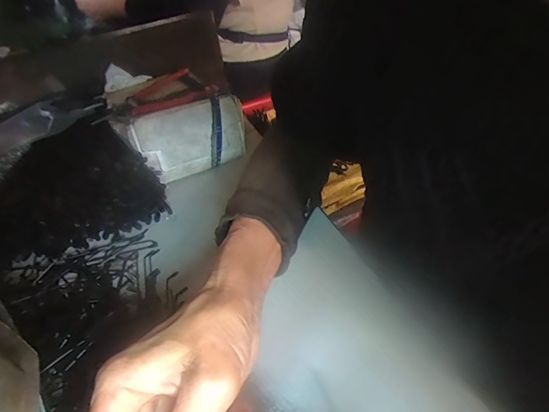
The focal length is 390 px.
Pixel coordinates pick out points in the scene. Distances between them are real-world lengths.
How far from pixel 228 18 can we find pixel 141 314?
0.73 m

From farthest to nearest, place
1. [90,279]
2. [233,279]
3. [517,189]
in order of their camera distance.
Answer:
1. [90,279]
2. [233,279]
3. [517,189]

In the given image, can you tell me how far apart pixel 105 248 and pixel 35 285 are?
2.48 inches

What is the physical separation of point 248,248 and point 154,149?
0.665ft

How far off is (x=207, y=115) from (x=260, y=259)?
21.6 centimetres

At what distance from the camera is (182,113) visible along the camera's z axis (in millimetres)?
404

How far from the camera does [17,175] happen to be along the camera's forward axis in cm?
37.2

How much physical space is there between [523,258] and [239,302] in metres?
0.14

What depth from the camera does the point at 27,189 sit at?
350mm

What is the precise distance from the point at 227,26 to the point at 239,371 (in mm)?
834

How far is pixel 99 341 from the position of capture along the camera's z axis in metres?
0.28

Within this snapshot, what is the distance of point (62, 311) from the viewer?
310 mm

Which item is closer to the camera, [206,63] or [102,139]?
[102,139]

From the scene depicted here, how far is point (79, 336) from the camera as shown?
28.6cm

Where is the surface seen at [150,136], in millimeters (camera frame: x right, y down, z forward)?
(-126, -70, 394)

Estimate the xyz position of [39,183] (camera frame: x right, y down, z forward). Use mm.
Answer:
(-219, -21, 361)

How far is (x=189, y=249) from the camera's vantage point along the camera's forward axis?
36.5 cm

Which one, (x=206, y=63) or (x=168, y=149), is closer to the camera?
(x=168, y=149)

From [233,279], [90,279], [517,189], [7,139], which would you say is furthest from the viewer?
[7,139]

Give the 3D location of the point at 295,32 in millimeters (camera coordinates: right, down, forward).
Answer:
(76, -620, 1382)

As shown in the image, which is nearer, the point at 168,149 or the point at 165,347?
the point at 165,347

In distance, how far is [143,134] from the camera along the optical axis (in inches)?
15.30

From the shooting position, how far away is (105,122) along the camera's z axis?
42.7 centimetres
